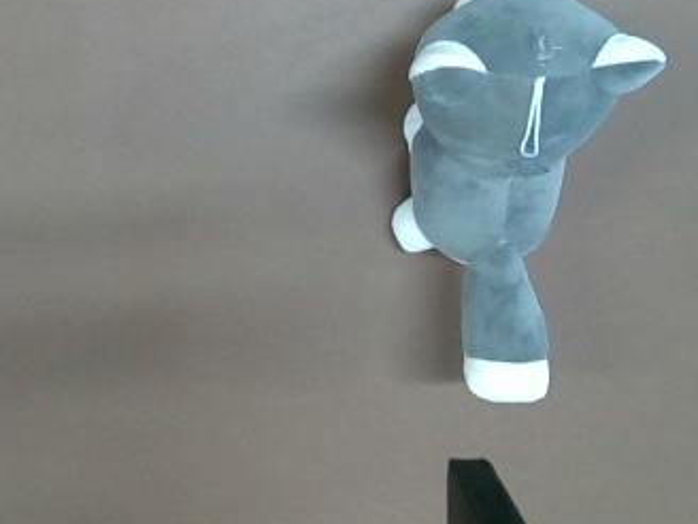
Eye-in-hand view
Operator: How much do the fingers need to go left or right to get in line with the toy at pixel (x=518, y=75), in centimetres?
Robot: Looks like 15.5 centimetres right.
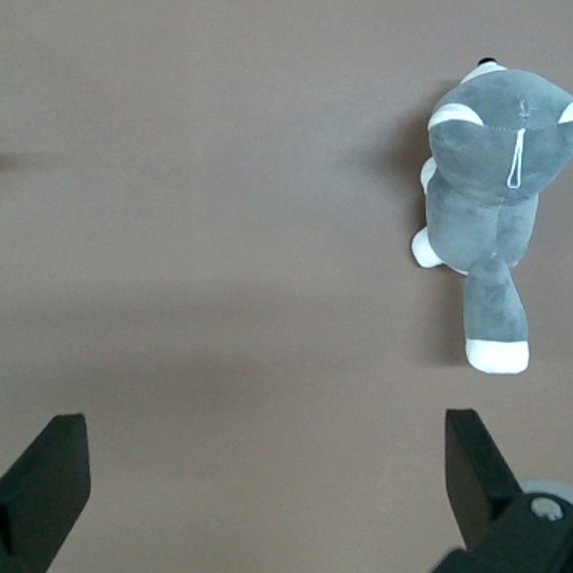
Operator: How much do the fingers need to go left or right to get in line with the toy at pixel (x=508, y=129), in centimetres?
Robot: Looks like 16.9 centimetres right.
